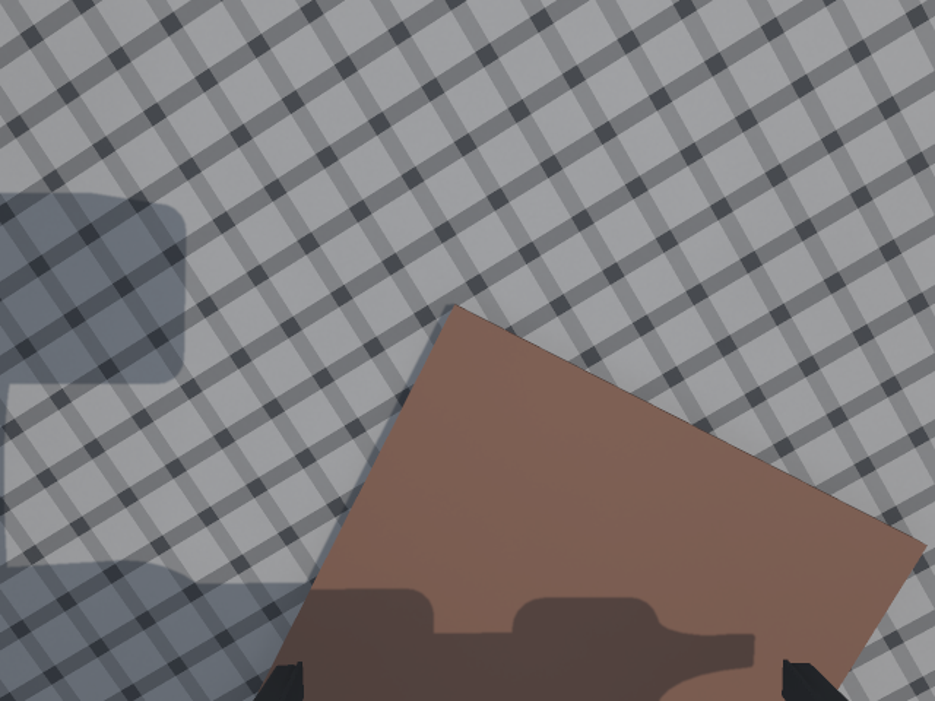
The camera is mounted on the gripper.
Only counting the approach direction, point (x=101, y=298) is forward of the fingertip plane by 1cm.
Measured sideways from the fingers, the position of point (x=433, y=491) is 2cm to the left.
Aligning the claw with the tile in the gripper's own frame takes 1cm to the right and 2cm up.
